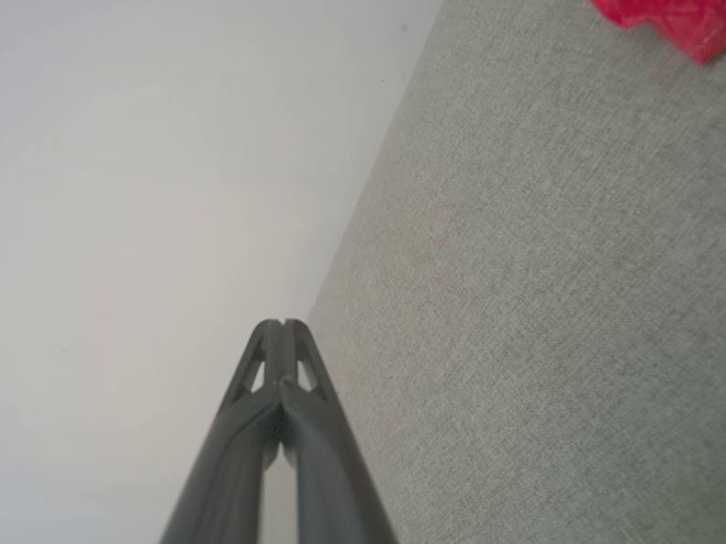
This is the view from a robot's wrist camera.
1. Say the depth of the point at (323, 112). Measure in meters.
0.580 m
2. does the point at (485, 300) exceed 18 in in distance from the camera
No
